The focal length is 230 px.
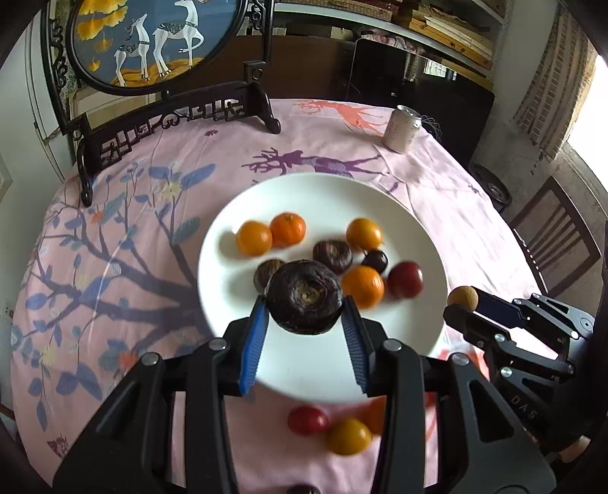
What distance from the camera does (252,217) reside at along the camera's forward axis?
256 millimetres

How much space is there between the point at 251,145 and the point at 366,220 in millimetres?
244

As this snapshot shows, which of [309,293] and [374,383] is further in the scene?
[309,293]

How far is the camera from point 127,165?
31.2 centimetres

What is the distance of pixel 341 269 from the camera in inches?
8.97

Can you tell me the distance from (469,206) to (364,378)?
41.7 cm

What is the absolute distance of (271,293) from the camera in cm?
11.4

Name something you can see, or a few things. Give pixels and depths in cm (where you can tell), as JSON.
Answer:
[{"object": "white plate", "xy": [236, 220], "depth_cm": 24.2}, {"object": "dark wrinkled passion fruit", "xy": [304, 302], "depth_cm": 11.2}, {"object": "orange fruit", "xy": [348, 436], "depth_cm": 12.8}, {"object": "chair", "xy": [555, 236]}]

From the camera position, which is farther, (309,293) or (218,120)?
(218,120)

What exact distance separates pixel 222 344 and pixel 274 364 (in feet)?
0.367

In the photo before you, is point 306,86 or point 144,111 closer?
point 144,111

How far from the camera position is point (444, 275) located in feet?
0.731

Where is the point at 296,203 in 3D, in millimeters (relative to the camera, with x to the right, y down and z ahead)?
(-9, -45, 280)

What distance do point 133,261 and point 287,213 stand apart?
0.190m

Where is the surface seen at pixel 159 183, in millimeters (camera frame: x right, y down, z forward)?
(-214, -85, 291)

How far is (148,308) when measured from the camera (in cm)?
19.3

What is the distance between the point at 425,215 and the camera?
0.319 metres

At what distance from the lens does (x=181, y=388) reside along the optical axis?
6.4 cm
